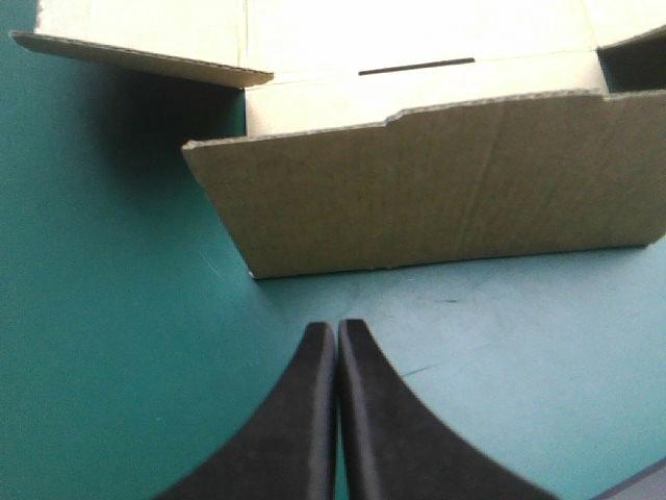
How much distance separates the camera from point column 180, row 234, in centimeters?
24.4
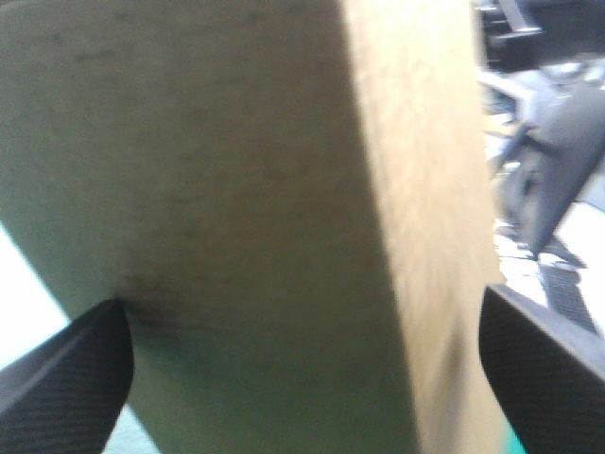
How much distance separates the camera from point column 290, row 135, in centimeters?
7.7
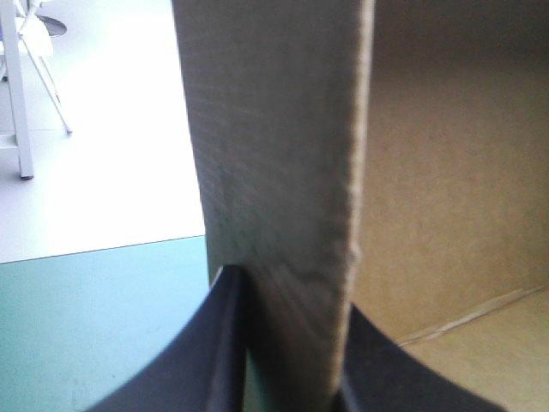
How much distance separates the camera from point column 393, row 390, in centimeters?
6.1
